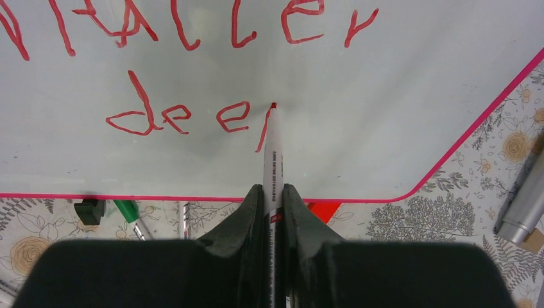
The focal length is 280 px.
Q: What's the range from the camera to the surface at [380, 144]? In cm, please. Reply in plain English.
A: From where the picture was taken, the surface at [380, 144] is about 22.0 cm away.
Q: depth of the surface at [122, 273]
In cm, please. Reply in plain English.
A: Along the camera's viewing axis, the surface at [122, 273] is 3.2 cm out.
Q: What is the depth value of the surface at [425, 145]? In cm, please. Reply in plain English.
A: In this image, the depth of the surface at [425, 145] is roughly 22.4 cm.
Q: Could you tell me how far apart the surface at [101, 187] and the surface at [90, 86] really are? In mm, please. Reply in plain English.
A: The vector from the surface at [101, 187] to the surface at [90, 86] has a length of 112 mm.
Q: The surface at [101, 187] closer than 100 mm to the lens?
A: no
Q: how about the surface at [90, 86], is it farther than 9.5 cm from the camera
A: yes
